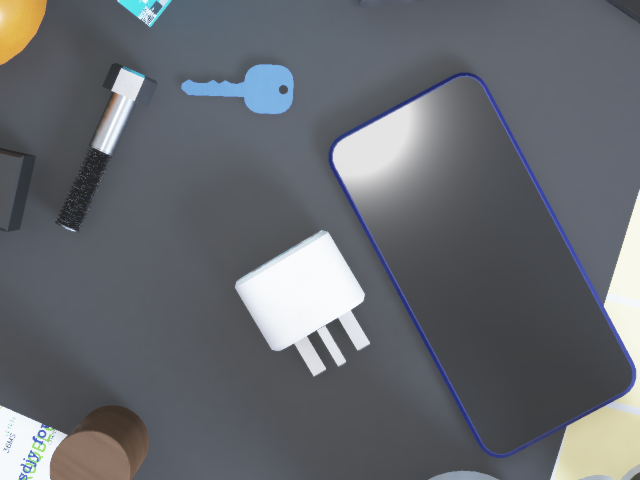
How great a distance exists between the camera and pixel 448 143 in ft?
2.87

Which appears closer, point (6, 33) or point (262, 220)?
point (6, 33)

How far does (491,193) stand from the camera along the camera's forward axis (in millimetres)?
875

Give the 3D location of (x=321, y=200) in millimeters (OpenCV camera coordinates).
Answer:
(1, -17, 883)

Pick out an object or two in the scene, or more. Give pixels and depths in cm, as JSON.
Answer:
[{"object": "bolt", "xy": [106, 139], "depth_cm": 86.8}, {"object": "key", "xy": [253, 89], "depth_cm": 87.9}]

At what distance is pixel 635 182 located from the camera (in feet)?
2.90

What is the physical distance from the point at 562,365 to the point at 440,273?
0.07 m

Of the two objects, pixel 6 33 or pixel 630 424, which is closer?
pixel 6 33

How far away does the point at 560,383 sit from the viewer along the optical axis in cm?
87.7

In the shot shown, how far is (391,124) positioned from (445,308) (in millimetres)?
83

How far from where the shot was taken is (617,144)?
0.88 metres

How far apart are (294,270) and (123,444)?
0.348 ft

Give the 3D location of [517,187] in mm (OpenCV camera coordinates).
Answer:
(85, -23, 875)

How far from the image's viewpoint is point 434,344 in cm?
87.7

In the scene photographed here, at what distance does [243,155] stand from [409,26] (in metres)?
0.09

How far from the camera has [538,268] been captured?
34.48 inches

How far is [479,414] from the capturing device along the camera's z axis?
87.8 cm
